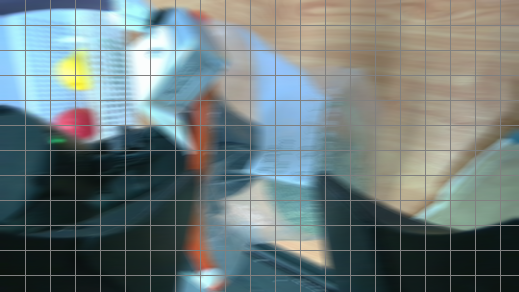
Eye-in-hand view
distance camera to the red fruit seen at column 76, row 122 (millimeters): 565
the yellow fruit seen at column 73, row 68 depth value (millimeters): 526
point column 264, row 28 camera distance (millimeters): 376
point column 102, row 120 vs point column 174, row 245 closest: point column 174, row 245
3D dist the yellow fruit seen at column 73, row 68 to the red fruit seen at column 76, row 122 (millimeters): 115
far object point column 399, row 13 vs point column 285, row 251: point column 285, row 251
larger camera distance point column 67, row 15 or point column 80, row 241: point column 67, row 15
